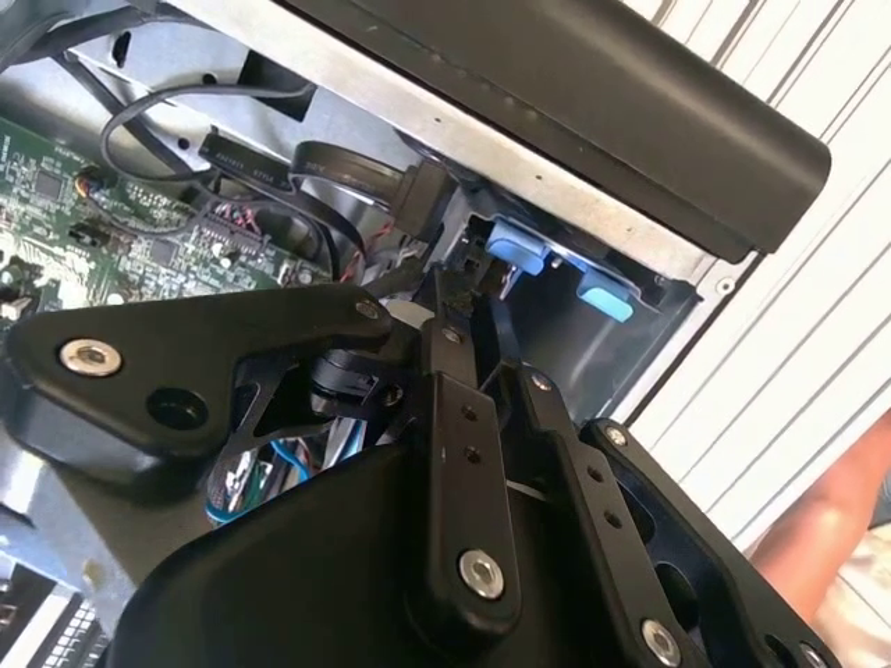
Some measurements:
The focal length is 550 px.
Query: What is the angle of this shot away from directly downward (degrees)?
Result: 26 degrees
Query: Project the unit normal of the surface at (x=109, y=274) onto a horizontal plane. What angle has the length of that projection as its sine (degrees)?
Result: 2 degrees
